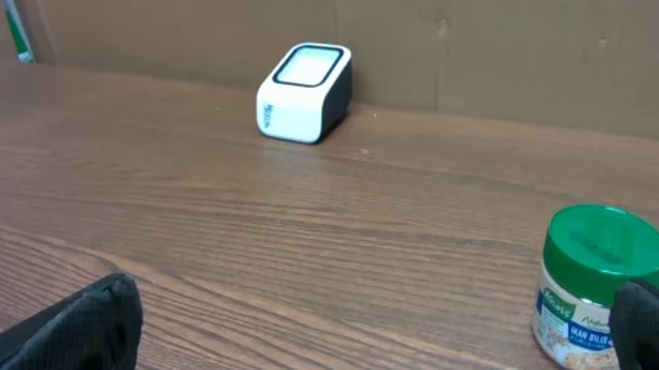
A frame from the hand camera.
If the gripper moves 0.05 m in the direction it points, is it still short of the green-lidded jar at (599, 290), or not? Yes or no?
Yes.
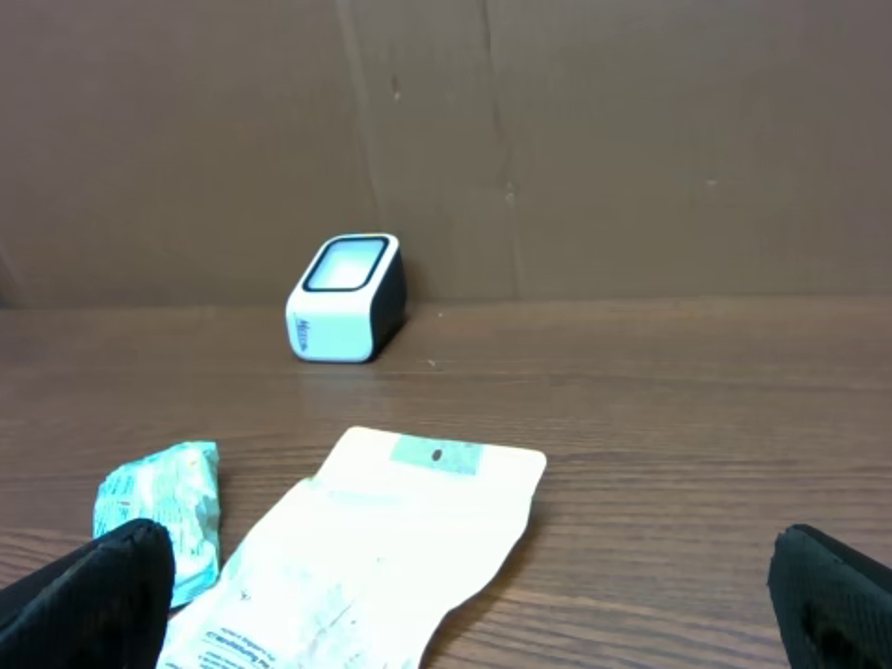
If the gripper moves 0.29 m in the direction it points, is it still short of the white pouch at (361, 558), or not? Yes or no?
No.
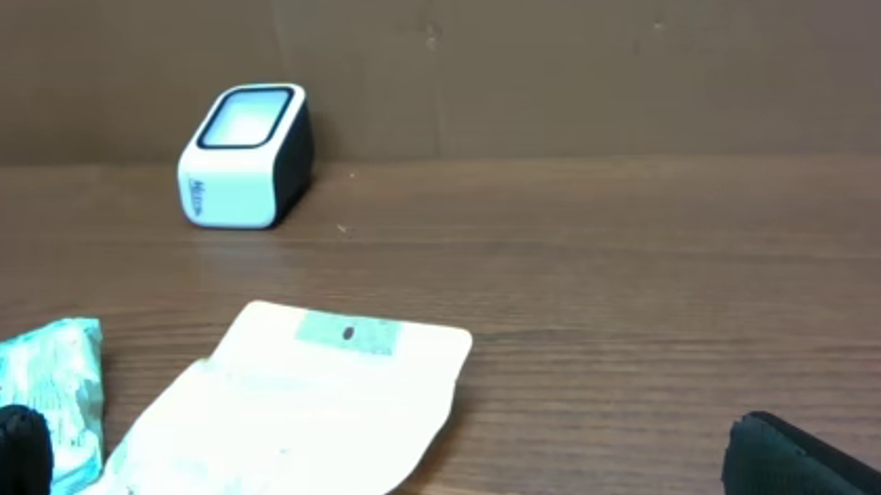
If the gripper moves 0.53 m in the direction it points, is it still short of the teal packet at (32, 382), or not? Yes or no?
No.
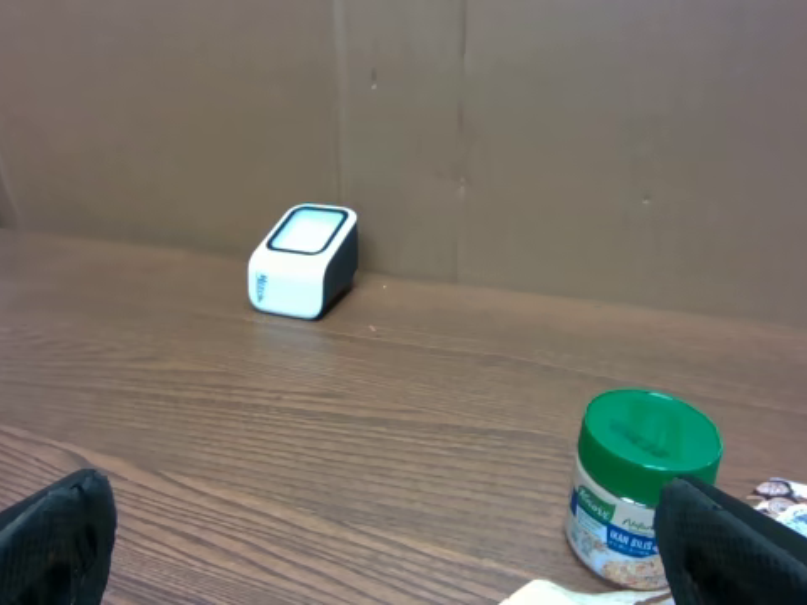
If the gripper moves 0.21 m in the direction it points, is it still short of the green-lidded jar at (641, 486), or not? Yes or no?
No.
